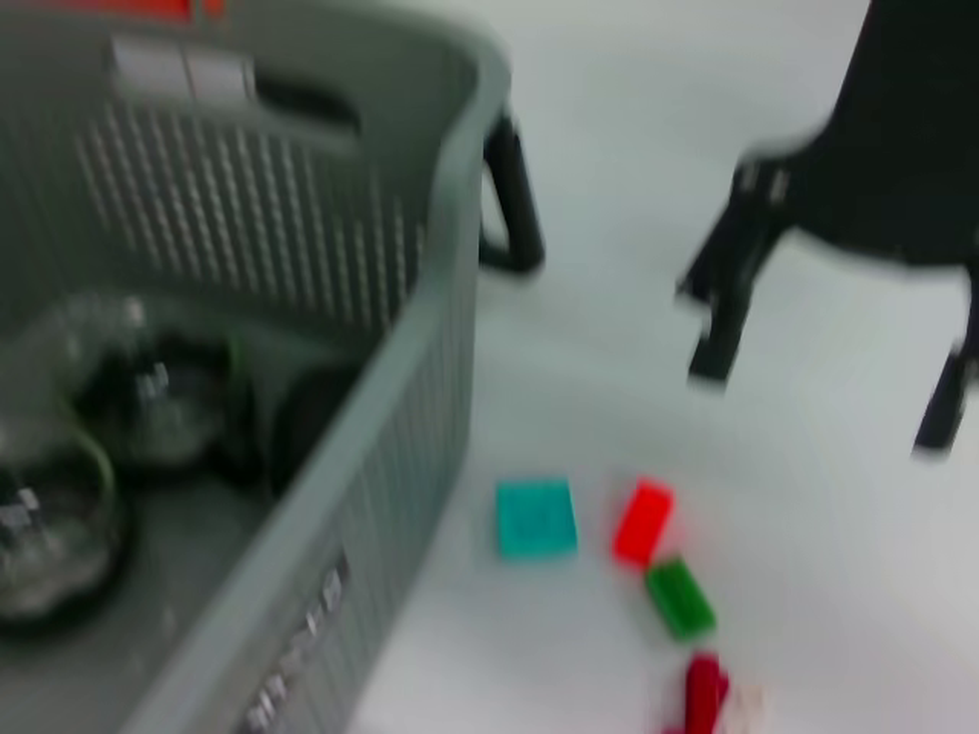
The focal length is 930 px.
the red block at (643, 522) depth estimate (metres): 0.382
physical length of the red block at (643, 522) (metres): 0.034
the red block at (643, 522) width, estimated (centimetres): 1.6
